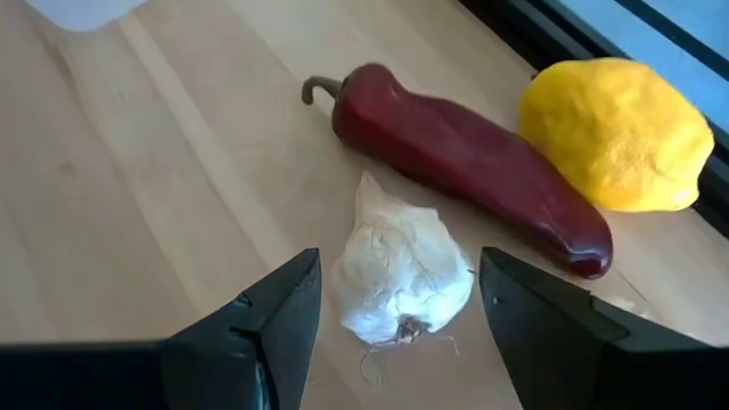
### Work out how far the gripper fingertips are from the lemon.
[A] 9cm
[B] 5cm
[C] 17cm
A

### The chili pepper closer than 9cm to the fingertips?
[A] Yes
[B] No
A

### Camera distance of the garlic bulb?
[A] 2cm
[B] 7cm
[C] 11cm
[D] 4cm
C

